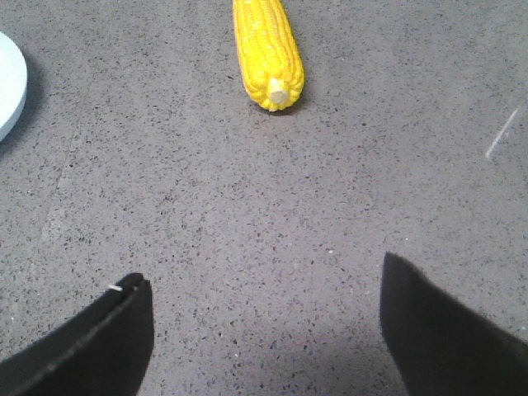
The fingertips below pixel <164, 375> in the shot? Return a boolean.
false
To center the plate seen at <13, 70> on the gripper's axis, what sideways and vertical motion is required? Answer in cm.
21.7 centimeters to the left, 4.2 centimeters up
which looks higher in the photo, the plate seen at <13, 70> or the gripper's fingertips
the plate seen at <13, 70>
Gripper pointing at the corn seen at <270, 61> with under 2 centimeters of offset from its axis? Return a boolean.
false
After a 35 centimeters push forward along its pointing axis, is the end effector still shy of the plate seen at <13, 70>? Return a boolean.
false
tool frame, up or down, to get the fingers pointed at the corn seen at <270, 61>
up
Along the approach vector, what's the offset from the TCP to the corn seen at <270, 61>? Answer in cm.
23.4 centimeters
